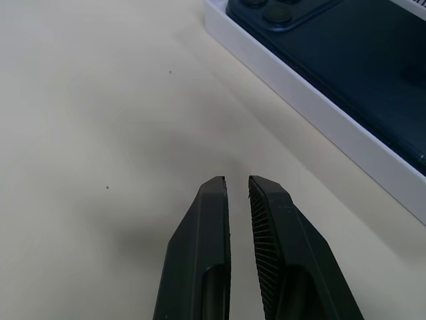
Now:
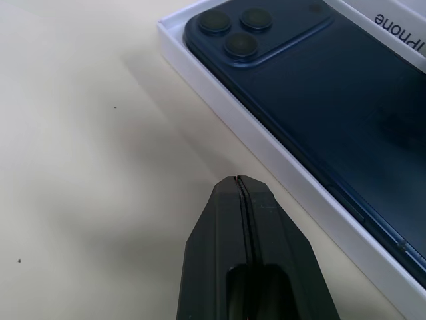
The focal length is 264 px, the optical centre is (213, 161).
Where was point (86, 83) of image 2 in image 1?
[143, 53]
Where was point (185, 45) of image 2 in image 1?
[228, 16]
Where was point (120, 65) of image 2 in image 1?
[170, 37]
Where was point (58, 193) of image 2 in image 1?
[131, 139]
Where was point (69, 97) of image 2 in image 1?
[131, 65]
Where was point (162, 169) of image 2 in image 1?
[216, 119]
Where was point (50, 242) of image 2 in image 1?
[128, 177]
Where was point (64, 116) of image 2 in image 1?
[129, 80]
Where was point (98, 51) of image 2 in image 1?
[151, 27]
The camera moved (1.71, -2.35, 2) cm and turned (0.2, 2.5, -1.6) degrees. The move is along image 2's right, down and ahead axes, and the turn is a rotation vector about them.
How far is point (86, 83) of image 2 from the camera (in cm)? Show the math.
Match in image 1: (143, 53)
Lens distortion: small
Corrected for the turn = (143, 53) rotated by (-0.2, -2.5, 1.6) degrees = (134, 51)
Parallax in x = 134 - 86 = 48 px
Pixels from centre = 134 - 213 = -79 px
Depth = (focal length × move right - pixels from centre × move ahead) / parallax = (264 × 1.71 - (-79) × 2) / 48 = (451.44 - (-158)) / 48 = 609.44 / 48 = 12.7 cm
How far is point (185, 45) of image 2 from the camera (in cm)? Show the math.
Match in image 1: (228, 16)
Lens distortion: small
Corrected for the turn = (228, 16) rotated by (-0.2, -2.5, 1.6) degrees = (220, 18)
Parallax in x = 220 - 185 = 35 px
Pixels from centre = 220 - 213 = 7 px
Depth = (focal length × move right - pixels from centre × move ahead) / parallax = (264 × 1.71 - 7 × 2) / 35 = (451.44 - 14) / 35 = 437.44 / 35 = 12.5 cm
